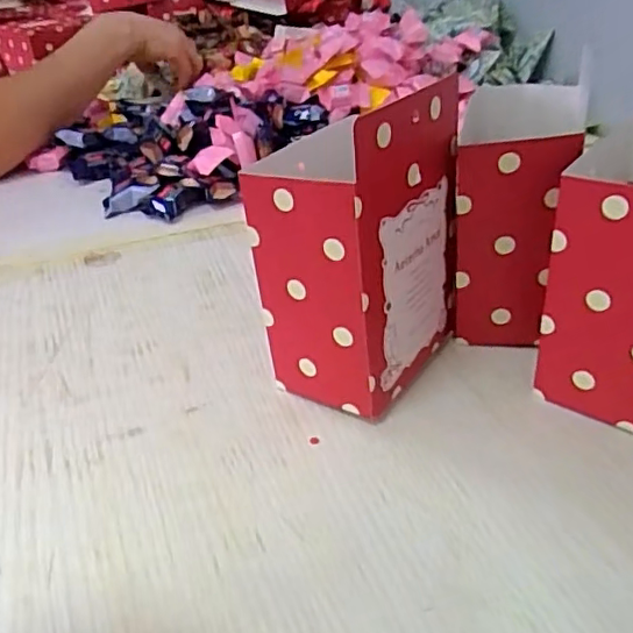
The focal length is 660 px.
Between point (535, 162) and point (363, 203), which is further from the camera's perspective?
point (535, 162)

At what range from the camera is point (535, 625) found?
24.4 centimetres

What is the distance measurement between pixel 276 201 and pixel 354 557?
0.156 meters

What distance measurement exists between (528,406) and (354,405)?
93 millimetres

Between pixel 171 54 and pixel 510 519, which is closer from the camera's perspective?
pixel 510 519

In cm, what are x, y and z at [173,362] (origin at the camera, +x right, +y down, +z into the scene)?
(-8.3, 2.7, 38.5)

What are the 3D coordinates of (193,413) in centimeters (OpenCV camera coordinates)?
(-6.5, 5.2, 35.2)

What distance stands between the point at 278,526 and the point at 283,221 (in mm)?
135

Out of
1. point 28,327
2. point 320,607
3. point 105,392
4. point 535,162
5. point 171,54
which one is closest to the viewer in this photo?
point 320,607

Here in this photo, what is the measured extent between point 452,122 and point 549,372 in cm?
13.6

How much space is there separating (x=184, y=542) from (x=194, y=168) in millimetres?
388

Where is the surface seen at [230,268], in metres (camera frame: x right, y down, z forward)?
(-0.062, -0.035, 0.479)

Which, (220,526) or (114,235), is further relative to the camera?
(114,235)

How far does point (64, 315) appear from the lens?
0.439 meters

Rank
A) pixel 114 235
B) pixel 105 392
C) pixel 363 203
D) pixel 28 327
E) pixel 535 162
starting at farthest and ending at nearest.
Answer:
1. pixel 114 235
2. pixel 28 327
3. pixel 105 392
4. pixel 535 162
5. pixel 363 203

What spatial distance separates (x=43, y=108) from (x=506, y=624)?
625 mm

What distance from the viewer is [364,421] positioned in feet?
1.108

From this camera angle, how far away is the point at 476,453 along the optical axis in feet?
1.050

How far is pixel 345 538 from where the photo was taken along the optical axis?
0.917ft

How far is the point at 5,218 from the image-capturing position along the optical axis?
0.588m

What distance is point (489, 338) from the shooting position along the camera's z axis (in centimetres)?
38.4

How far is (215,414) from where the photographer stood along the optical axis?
35.2cm

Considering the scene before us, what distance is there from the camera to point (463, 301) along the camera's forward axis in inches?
14.82
